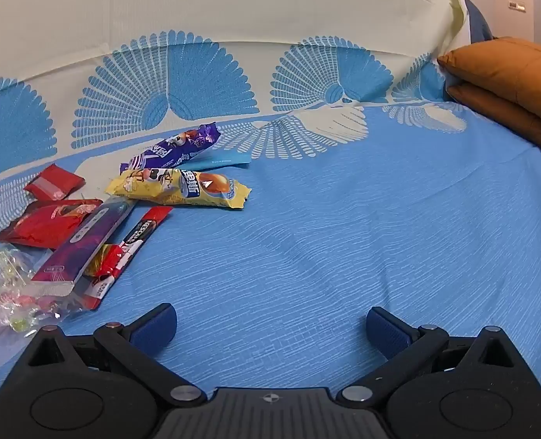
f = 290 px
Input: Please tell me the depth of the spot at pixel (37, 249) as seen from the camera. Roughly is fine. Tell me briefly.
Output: Approximately 0.19 m.
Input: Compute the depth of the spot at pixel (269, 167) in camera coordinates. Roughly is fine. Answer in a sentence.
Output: I'd estimate 0.30 m.
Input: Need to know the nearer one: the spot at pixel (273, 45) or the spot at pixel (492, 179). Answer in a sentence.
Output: That's the spot at pixel (492, 179).
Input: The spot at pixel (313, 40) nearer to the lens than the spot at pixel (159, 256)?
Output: No.
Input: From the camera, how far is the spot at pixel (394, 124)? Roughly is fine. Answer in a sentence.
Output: The spot at pixel (394, 124) sits about 0.44 m away.
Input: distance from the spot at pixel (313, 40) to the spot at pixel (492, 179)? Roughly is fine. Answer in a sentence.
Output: My estimate is 0.36 m.
